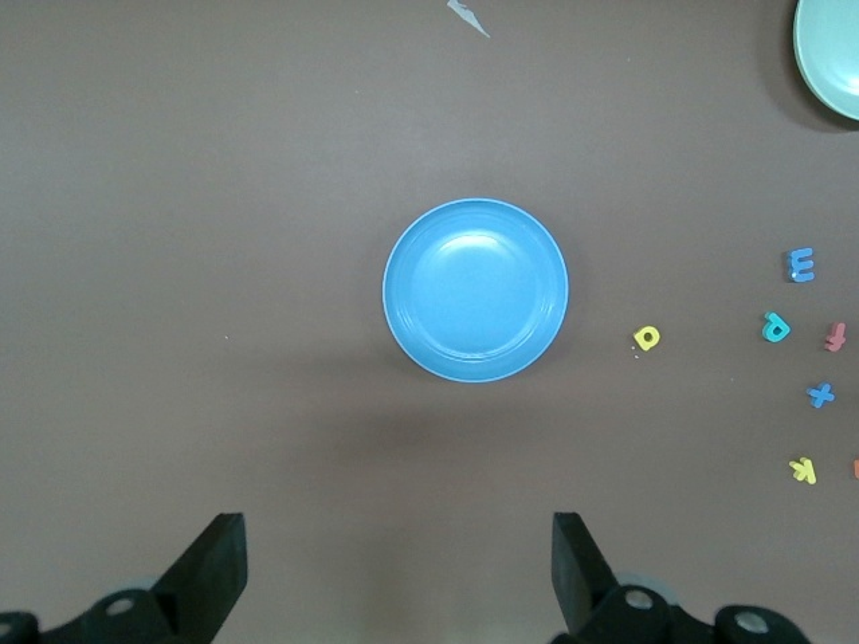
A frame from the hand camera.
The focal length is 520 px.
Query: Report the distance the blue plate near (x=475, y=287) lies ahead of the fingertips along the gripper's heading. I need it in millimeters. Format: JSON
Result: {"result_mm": 414}
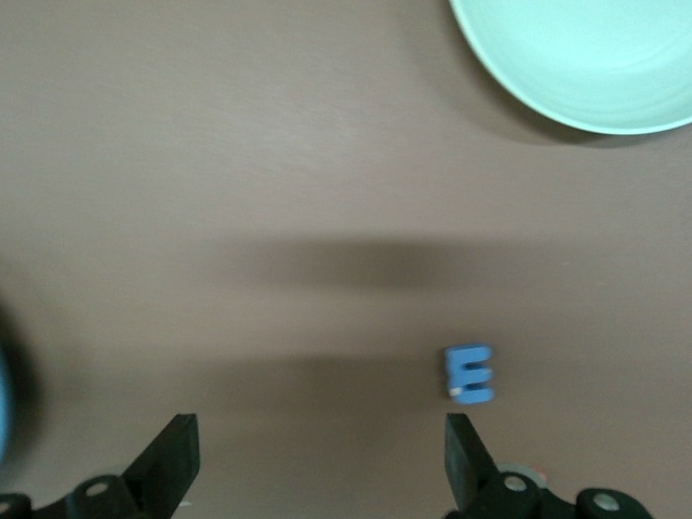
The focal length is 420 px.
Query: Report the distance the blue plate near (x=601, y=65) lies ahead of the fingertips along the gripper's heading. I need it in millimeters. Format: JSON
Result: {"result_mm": 79}
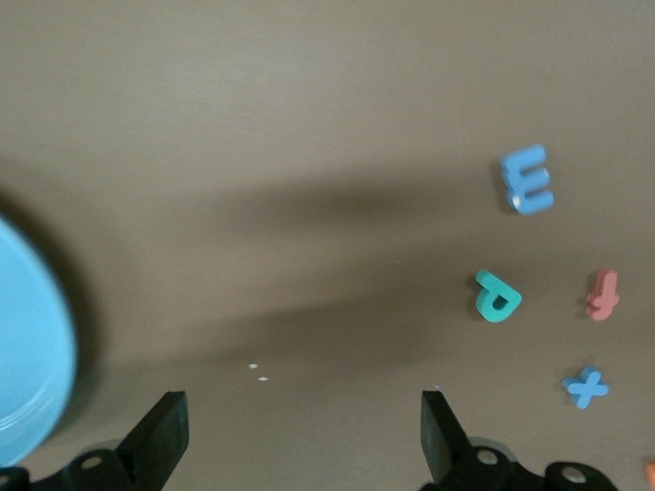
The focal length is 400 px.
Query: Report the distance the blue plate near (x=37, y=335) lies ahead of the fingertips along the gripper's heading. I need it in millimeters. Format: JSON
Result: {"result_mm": 63}
